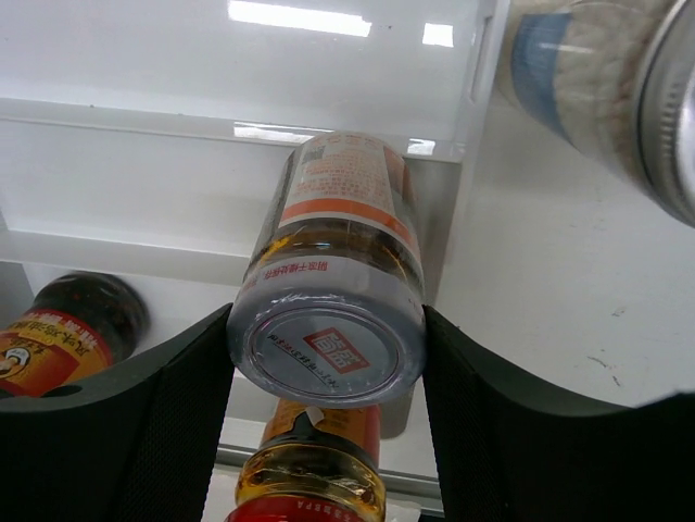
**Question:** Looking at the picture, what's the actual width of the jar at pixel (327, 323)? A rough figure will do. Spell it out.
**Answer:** Five centimetres.

